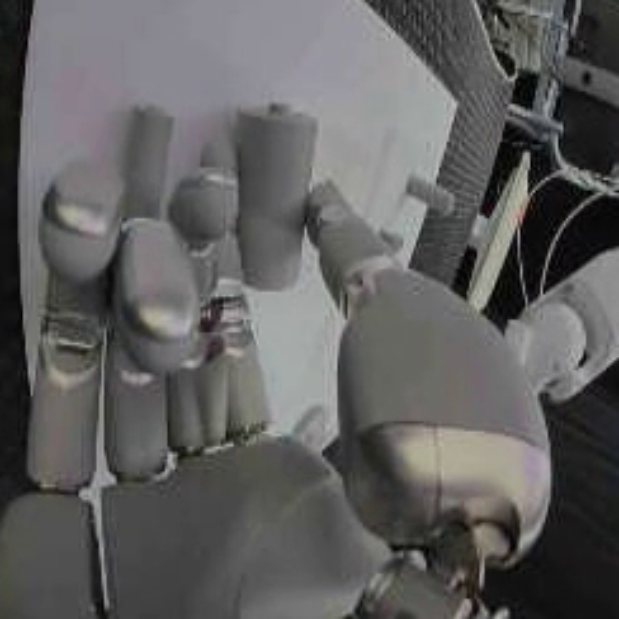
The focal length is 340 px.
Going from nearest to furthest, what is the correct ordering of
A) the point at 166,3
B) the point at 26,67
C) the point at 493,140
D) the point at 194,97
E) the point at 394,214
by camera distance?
the point at 26,67 → the point at 166,3 → the point at 194,97 → the point at 394,214 → the point at 493,140

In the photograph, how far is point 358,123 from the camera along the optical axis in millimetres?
199

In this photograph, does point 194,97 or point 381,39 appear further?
point 381,39

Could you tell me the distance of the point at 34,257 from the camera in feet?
0.30

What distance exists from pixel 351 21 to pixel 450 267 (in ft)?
1.76

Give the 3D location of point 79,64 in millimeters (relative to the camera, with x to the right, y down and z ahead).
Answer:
(-70, -58, 76)

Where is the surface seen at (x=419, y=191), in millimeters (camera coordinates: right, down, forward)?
(97, -79, 278)

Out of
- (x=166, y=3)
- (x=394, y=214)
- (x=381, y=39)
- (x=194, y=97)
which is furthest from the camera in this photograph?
(x=394, y=214)

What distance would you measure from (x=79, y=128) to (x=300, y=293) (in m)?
0.16

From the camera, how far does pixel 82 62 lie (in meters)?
0.08

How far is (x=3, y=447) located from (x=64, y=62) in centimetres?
13.6

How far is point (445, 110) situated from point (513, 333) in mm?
223

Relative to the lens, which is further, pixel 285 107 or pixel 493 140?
pixel 493 140

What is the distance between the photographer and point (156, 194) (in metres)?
0.10

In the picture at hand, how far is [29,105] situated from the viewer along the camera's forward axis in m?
0.07

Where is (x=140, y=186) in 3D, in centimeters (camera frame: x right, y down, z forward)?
(-5.6, -3.2, 9.9)

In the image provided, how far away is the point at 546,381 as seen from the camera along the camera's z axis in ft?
1.17

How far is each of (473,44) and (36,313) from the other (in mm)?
443

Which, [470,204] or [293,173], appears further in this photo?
[470,204]

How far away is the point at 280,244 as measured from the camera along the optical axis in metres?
0.14

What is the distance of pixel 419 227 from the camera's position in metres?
0.38

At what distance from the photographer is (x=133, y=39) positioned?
0.09 m
